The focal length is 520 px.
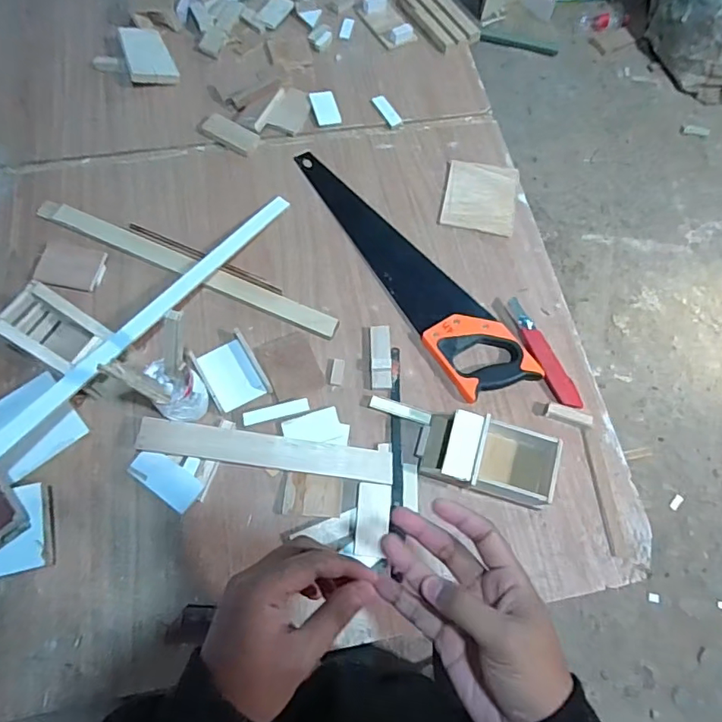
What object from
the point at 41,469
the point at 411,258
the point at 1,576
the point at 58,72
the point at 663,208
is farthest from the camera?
the point at 663,208

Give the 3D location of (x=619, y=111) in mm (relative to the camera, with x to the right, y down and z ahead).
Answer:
(1026, -990, 2079)

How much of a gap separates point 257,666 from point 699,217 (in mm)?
2119

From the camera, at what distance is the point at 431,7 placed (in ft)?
3.419

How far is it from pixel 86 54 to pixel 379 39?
1.804 feet

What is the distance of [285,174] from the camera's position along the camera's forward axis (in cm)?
88.3

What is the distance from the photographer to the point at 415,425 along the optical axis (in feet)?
2.333

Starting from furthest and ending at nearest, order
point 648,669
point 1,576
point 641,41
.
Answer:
point 641,41
point 648,669
point 1,576

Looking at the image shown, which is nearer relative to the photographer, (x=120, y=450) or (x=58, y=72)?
(x=120, y=450)

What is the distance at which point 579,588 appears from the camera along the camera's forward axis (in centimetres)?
65.2

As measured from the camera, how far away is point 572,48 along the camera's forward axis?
7.344ft

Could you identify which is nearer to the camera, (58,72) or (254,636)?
(254,636)

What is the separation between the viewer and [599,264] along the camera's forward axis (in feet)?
5.763

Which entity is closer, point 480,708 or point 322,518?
point 480,708

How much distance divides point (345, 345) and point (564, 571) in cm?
41.4

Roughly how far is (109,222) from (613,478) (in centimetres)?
82.9

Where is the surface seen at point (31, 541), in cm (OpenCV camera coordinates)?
(-37.9, 20.8, 60.2)

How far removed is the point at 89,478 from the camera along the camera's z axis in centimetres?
67.6

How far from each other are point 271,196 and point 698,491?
1.393 meters

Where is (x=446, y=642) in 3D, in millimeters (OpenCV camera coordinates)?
(59, 195, 362)

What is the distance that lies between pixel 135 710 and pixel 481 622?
217mm

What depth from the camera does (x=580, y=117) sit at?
2056 millimetres

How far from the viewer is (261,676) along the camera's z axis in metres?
0.305
